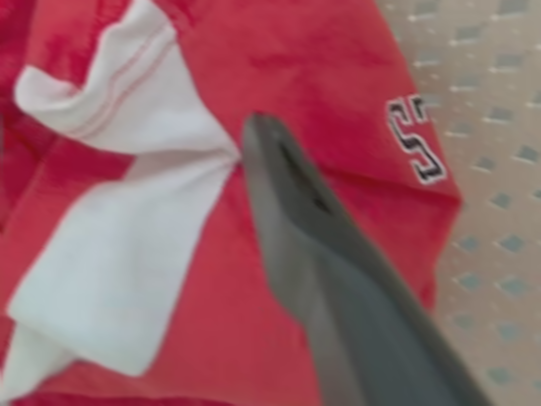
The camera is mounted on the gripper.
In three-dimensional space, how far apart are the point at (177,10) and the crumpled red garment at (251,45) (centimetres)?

2.0 centimeters

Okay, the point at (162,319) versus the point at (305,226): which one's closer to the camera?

The point at (305,226)

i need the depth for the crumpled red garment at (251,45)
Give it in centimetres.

14.8 centimeters

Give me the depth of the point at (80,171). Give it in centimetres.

14.6 centimeters

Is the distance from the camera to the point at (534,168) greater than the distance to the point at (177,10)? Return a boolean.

True

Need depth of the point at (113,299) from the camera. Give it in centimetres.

14.5 centimeters

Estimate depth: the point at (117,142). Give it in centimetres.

14.4 centimeters

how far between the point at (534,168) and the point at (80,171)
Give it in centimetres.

12.3 centimeters

